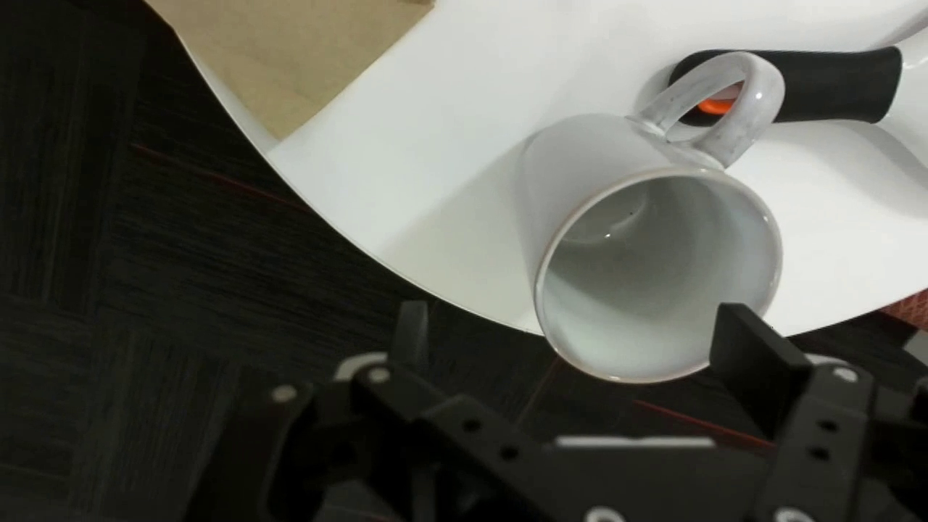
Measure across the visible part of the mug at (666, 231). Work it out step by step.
Physical size ≈ 12.4 cm
Endpoints: (641, 110), (695, 370)
Size in pixels = √((695 − 641)² + (370 − 110)²) = 266 px
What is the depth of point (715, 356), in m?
0.160
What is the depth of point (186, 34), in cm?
26.0
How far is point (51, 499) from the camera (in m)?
1.423
